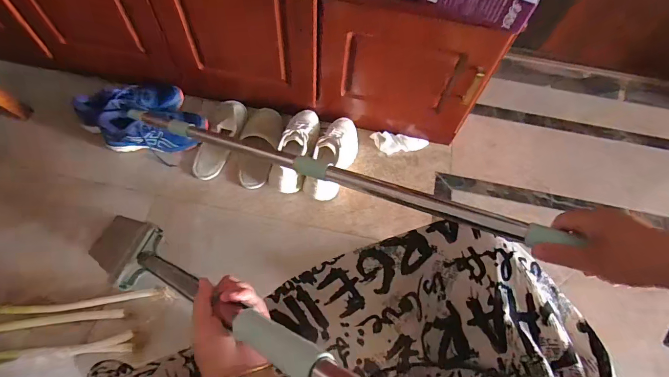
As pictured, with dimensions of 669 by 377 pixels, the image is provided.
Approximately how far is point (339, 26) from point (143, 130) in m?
0.629

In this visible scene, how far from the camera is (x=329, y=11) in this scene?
31.32 inches

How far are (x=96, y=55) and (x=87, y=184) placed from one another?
0.419 m

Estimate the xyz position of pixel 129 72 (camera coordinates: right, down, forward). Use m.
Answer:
(-0.663, -0.374, 1.150)

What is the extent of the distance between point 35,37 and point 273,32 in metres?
0.780

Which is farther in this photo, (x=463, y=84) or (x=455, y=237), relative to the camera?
(x=463, y=84)

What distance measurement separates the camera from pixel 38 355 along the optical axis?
26.87 inches

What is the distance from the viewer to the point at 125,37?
106.2 centimetres

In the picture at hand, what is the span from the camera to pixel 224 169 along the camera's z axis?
1.043m

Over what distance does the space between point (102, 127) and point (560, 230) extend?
1.109 meters

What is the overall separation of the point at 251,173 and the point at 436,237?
686 mm

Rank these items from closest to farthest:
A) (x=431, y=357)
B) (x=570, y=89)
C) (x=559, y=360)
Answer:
(x=559, y=360) → (x=431, y=357) → (x=570, y=89)

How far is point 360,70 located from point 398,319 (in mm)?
653

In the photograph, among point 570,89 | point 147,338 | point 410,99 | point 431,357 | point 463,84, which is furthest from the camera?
point 570,89

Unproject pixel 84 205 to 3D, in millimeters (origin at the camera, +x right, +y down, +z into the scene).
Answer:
(-680, 46, 969)

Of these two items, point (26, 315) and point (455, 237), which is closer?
point (455, 237)

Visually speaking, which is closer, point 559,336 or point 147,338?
point 559,336

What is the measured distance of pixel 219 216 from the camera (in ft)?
3.225

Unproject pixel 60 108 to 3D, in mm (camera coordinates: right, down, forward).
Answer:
(-929, -271, 1205)

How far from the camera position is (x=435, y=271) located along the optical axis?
0.474m

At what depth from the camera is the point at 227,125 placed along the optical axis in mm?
1082

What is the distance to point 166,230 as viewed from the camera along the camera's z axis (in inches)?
36.42

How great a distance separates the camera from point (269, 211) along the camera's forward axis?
3.302ft
